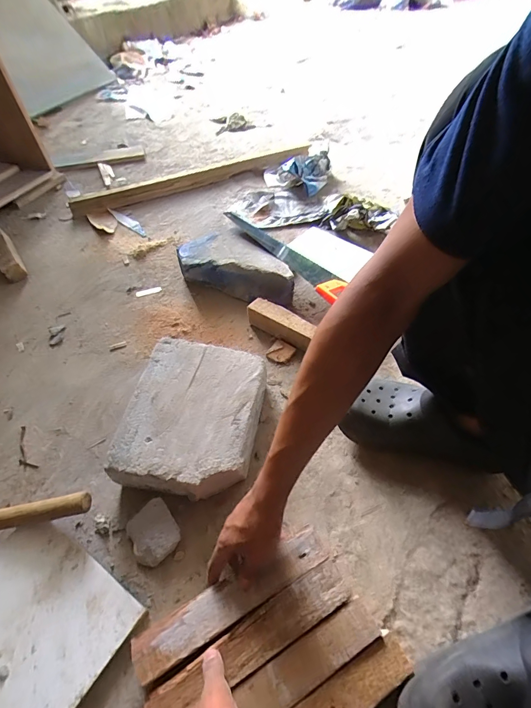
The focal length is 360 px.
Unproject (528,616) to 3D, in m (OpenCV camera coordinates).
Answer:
(0.283, 0.283, 0.390)

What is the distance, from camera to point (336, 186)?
1.15 m

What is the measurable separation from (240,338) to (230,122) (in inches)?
45.06

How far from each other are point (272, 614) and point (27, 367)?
627mm

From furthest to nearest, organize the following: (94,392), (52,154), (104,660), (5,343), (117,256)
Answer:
(52,154)
(117,256)
(5,343)
(94,392)
(104,660)

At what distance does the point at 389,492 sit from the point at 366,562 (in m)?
0.10

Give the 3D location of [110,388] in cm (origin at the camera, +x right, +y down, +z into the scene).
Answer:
(-28.9, 6.5, 67.4)

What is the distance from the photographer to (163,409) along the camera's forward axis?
1.832ft

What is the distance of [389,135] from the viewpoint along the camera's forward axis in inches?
56.06

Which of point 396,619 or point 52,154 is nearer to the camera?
point 396,619

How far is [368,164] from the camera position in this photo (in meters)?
1.25

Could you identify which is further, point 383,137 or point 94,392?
point 383,137

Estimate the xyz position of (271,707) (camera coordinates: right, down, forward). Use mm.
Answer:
(7, 362, 370)

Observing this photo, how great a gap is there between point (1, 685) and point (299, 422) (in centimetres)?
44.8

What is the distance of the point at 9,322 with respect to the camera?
2.605 feet

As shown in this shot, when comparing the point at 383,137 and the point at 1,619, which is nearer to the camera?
the point at 1,619

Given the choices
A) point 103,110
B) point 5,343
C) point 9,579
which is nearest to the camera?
point 9,579

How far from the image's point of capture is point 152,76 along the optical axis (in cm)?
207.1

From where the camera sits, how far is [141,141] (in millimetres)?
1342

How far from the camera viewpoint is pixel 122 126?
1454 mm

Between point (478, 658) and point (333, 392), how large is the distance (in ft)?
1.02

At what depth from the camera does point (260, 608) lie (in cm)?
42.0

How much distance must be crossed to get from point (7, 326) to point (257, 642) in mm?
770
